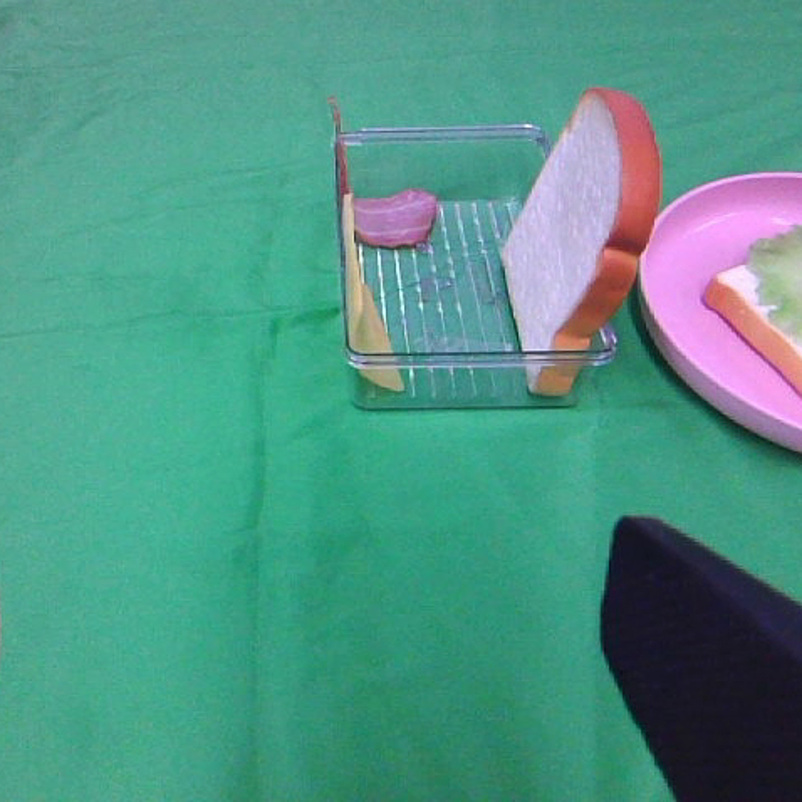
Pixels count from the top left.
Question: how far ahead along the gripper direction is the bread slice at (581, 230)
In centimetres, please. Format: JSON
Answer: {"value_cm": 29.0}

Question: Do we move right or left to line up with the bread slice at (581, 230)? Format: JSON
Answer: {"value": "right"}

